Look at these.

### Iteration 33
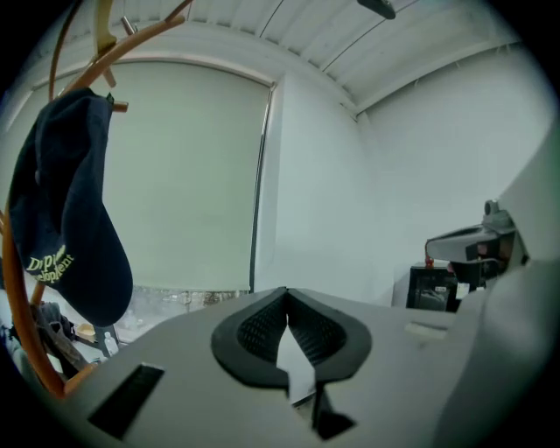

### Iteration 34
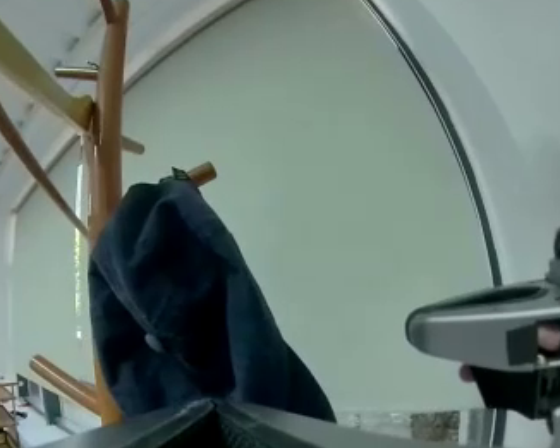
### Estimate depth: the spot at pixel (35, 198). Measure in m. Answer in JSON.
{"result_m": 1.739}

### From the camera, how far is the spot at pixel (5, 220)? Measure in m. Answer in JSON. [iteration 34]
{"result_m": 1.896}

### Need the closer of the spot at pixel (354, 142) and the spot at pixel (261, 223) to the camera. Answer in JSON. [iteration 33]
{"result": "spot at pixel (261, 223)"}

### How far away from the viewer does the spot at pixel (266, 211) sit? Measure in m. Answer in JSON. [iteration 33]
{"result_m": 0.652}

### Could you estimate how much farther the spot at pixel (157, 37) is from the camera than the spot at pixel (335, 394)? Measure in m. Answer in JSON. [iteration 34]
{"result_m": 0.555}

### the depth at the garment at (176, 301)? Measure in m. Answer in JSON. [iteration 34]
{"result_m": 0.133}

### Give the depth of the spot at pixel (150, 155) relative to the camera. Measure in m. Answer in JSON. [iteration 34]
{"result_m": 1.129}

